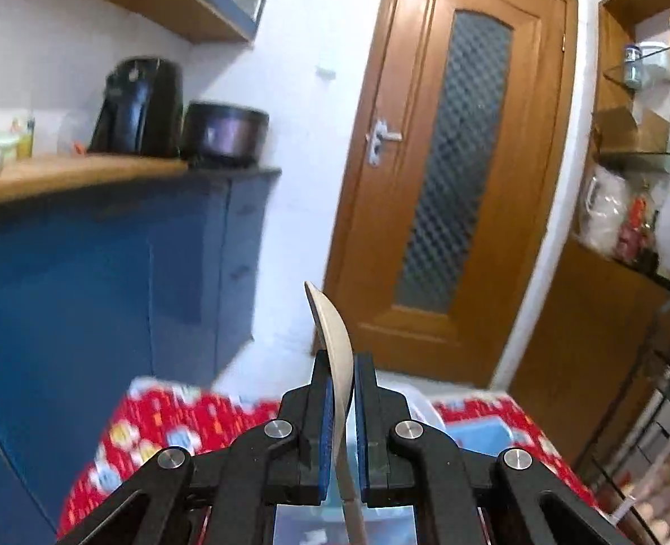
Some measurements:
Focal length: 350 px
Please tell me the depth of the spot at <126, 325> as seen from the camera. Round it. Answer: Somewhere near 63 centimeters.
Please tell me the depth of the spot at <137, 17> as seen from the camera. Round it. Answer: Somewhere near 84 centimeters.
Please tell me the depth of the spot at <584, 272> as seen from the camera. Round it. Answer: Somewhere near 99 centimeters.
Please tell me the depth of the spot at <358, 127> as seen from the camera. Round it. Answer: Somewhere near 126 centimeters.
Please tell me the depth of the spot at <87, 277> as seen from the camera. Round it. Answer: Somewhere near 49 centimeters.
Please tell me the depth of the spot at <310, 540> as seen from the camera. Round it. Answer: Somewhere near 17 centimeters.
